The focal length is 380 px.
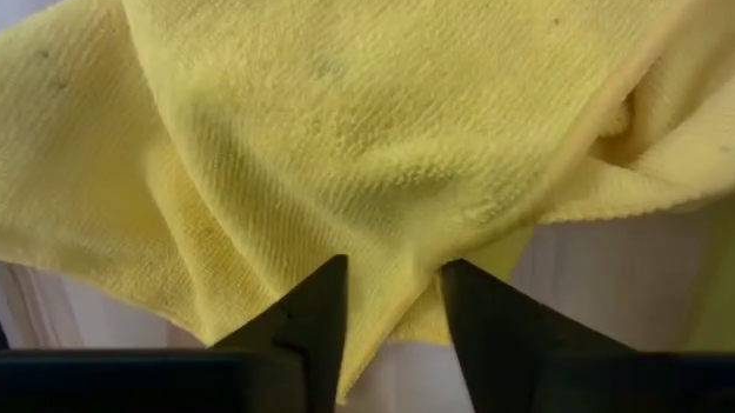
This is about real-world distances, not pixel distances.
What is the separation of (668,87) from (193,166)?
0.424 feet

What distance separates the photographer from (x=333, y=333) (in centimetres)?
7.8

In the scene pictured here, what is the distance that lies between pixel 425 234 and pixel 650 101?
67 millimetres

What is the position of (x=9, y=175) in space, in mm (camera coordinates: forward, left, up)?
(120, 114, 10)

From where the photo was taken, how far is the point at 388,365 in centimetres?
15.6

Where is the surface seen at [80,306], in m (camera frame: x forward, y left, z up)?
(0.160, 0.122, -0.043)

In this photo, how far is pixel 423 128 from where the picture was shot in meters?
0.100

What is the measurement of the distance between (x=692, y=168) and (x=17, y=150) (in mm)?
193

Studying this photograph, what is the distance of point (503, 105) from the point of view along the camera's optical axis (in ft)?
0.317

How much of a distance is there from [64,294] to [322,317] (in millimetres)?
151

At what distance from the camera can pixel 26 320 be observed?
0.537ft

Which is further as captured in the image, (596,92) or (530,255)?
(530,255)

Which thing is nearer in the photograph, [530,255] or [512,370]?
[512,370]

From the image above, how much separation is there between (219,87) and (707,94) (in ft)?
0.414

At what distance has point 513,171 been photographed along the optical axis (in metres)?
0.096

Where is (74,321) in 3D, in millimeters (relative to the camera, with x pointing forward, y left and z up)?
(163, 127, -50)

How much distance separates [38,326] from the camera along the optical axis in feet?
0.539

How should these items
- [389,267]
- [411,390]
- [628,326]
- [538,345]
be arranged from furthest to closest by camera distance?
[411,390] > [628,326] > [389,267] > [538,345]

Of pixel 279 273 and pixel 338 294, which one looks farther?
pixel 279 273

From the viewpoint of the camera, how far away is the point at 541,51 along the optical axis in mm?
94

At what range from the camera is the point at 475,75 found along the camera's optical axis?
0.318 feet

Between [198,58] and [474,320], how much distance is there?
3.79 inches

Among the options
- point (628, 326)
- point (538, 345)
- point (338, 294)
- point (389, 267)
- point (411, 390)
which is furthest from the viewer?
point (411, 390)
